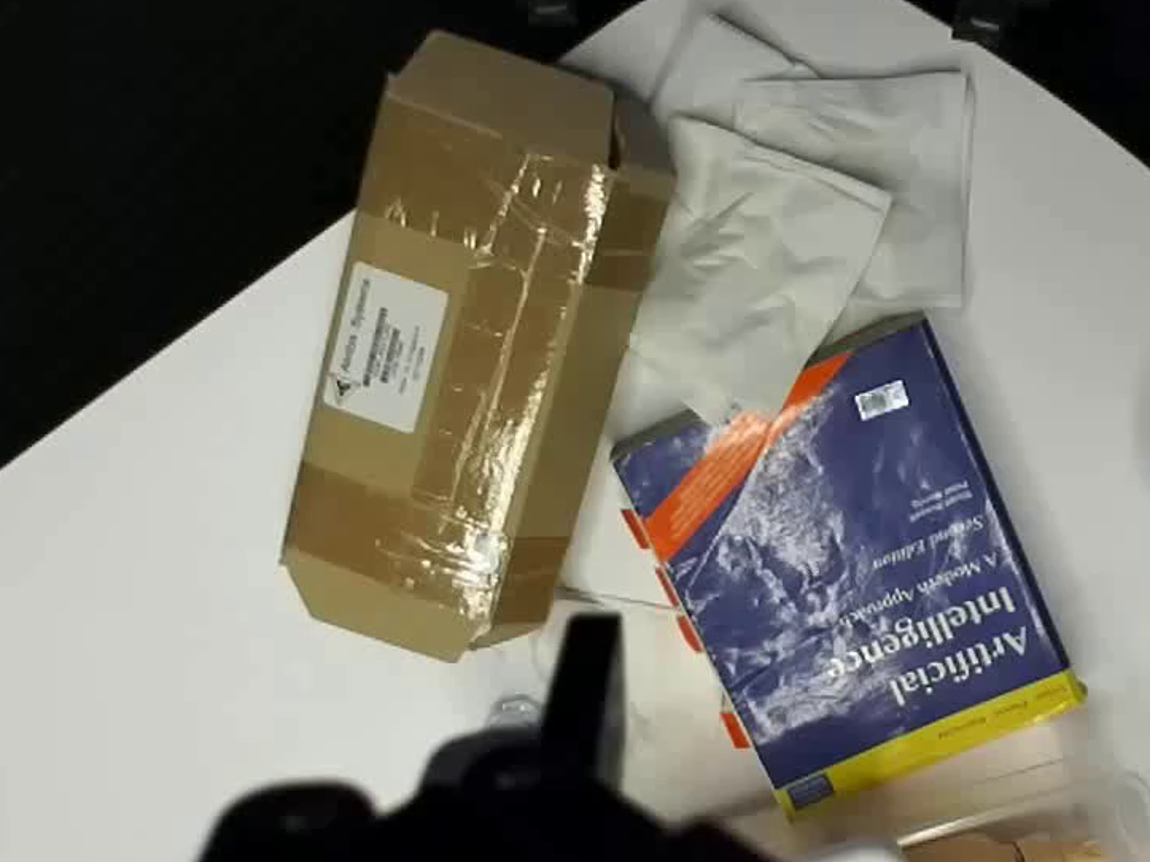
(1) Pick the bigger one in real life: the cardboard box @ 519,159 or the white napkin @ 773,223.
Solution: the cardboard box
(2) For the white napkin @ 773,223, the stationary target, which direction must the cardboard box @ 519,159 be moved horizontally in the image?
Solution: right
